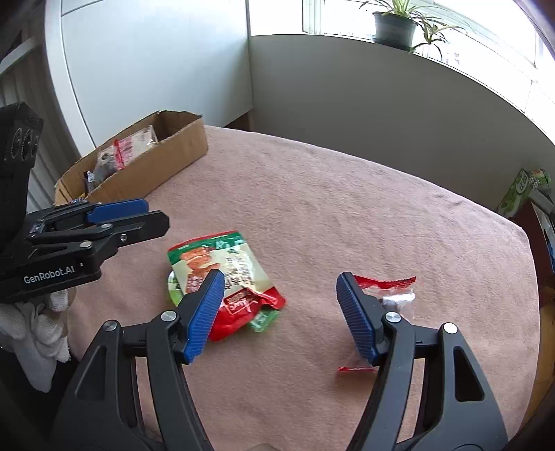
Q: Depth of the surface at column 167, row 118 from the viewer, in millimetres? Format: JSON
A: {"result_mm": 342}
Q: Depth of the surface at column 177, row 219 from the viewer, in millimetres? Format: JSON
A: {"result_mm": 231}
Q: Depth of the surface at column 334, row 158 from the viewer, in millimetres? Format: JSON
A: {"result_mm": 301}
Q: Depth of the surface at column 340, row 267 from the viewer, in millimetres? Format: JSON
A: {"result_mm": 189}
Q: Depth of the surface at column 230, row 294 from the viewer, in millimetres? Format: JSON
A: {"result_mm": 154}
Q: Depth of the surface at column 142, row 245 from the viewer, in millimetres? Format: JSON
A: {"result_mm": 205}
